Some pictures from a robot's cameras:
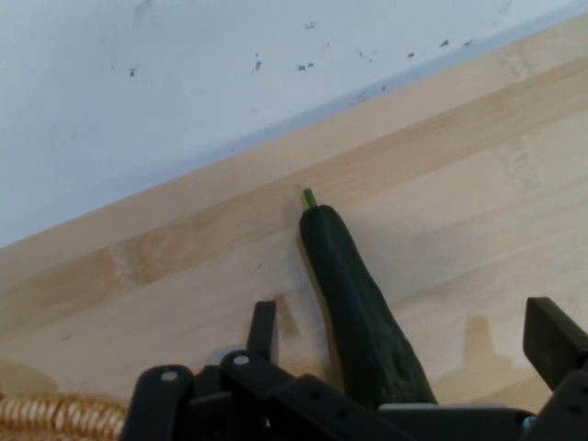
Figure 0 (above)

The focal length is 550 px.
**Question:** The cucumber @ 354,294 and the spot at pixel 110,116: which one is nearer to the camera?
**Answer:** The cucumber @ 354,294

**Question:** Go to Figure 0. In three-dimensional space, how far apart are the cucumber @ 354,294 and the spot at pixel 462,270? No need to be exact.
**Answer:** 54 mm

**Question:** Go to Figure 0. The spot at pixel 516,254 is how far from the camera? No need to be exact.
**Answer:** 240 mm

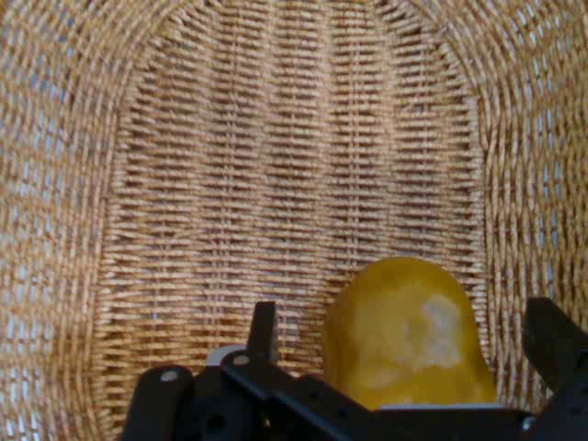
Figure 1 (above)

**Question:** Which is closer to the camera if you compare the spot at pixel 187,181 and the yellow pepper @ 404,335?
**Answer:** The yellow pepper @ 404,335

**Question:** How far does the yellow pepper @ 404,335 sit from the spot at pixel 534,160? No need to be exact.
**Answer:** 106 mm

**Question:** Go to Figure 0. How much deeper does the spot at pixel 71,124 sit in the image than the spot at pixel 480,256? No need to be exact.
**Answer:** 59 mm

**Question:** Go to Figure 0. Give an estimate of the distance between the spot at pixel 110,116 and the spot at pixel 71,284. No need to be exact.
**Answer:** 96 mm

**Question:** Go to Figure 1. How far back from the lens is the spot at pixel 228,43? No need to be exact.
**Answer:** 278 mm

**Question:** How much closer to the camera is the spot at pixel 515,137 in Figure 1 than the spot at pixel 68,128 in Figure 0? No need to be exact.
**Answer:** 46 mm

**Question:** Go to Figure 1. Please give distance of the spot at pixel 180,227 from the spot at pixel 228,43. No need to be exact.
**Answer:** 95 mm

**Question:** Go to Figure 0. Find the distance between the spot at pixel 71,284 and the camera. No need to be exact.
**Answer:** 257 mm

